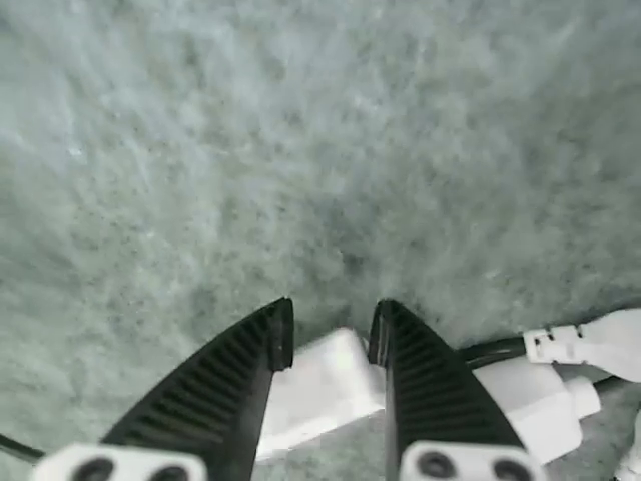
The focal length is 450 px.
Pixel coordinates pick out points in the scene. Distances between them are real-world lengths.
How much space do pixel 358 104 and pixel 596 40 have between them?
5.3 cm

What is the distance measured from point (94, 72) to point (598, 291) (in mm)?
144

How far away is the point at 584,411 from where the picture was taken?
13.3 cm

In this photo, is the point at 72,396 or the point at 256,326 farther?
the point at 72,396

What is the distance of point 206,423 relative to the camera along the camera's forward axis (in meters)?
0.086

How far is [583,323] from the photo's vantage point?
0.136 m

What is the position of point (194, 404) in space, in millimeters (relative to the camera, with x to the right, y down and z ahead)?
(-27, 32, 90)

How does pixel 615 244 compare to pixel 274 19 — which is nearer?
pixel 274 19

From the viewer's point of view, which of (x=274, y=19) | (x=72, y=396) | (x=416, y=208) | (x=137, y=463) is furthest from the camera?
(x=72, y=396)

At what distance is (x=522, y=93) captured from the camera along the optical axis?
0.342ft

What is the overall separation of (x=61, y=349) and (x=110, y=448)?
0.303 ft

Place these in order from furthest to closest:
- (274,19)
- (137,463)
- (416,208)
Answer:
(416,208) > (274,19) > (137,463)

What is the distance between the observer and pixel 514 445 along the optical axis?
80mm

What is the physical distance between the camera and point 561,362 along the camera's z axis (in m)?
0.143

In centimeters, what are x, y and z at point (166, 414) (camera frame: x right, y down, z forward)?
(-3.1, 3.3, 8.6)

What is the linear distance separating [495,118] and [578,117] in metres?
0.019

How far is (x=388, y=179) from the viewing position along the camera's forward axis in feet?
0.379

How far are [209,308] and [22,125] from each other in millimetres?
68

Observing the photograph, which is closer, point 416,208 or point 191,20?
point 191,20

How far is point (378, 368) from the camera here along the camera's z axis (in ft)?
0.442

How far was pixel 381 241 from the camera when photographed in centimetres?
12.4

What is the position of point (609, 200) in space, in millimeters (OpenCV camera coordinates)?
(72, -10, 116)

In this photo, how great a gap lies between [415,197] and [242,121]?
0.048 metres
